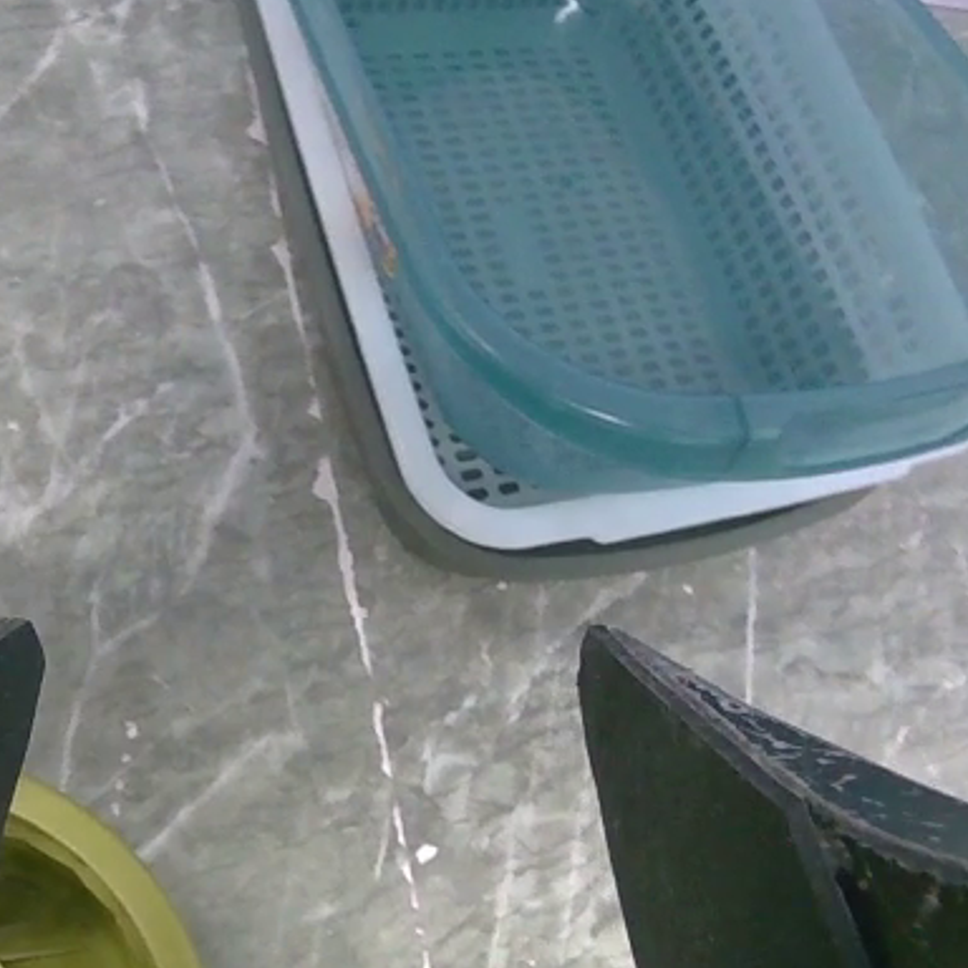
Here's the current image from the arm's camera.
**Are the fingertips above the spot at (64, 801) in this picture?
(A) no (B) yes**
B

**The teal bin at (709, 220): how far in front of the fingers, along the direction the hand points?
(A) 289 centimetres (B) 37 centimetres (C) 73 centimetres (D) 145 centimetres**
B

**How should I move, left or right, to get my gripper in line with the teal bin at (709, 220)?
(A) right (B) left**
A

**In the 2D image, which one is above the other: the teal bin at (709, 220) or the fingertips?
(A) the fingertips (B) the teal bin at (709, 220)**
B

